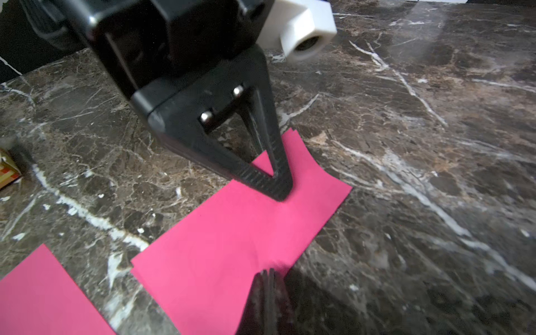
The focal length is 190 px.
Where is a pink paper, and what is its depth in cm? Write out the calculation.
Location: (244, 233)
Edges: (165, 311), (329, 175)
Size in pixels = sqrt((329 - 165)^2 + (311 - 175)^2) = 213 px
True size ≈ 12.1 cm
Depth = focal length * true size / size in pixels = 190 * 12.1 / 213 = 10.8 cm
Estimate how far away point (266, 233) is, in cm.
11.2
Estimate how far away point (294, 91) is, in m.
0.202
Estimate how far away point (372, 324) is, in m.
0.087
